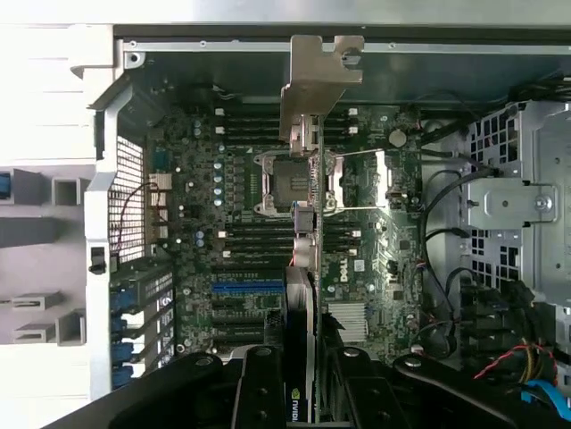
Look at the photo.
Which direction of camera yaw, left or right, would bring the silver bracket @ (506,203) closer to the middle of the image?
right
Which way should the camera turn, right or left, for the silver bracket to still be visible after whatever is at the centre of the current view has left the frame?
right
